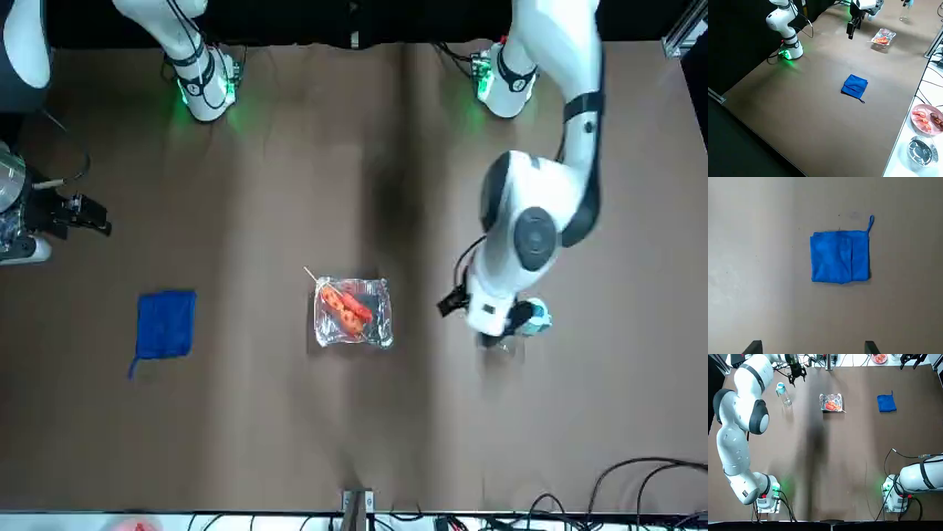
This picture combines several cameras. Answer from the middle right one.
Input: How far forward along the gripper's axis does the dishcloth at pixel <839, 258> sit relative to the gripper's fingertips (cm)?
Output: 36.2 cm
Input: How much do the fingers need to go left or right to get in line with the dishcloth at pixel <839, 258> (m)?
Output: right by 0.052 m
